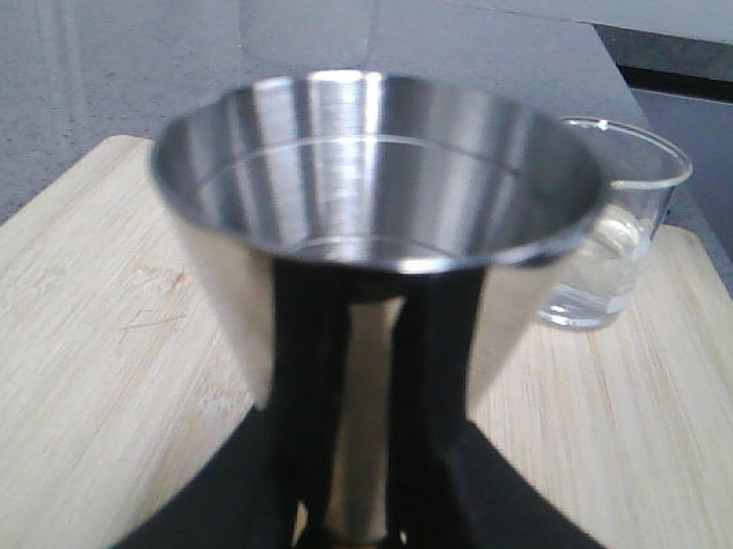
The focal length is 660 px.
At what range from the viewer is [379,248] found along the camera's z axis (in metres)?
0.104

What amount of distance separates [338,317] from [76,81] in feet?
1.347

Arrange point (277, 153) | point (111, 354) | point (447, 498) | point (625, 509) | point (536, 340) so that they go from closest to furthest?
point (447, 498), point (277, 153), point (625, 509), point (111, 354), point (536, 340)

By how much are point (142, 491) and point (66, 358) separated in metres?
0.054

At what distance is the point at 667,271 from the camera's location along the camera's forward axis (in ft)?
0.908

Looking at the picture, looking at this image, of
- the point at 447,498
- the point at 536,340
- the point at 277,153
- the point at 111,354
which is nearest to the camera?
the point at 447,498

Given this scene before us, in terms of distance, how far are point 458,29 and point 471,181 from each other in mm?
556

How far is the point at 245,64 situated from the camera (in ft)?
1.546

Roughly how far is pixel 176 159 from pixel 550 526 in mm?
60

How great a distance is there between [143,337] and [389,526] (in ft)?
0.440

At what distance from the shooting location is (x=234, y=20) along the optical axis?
1.817ft

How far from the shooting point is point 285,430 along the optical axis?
0.083 metres

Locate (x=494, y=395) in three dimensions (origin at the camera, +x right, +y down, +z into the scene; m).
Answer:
(0.039, 0.037, 0.206)

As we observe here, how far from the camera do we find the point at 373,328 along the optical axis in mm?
62

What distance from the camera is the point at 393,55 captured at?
529 mm

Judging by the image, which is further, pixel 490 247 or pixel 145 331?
pixel 145 331

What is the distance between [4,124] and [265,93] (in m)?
0.309

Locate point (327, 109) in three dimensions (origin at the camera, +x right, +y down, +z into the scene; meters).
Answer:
(-0.007, -0.027, 0.109)

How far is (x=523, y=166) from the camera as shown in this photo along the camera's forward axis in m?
0.103

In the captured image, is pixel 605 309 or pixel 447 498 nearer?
pixel 447 498

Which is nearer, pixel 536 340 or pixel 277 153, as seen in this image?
pixel 277 153

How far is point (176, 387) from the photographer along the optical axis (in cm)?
19.4

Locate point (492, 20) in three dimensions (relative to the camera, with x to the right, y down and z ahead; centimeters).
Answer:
(12.5, -25.3, 65.2)
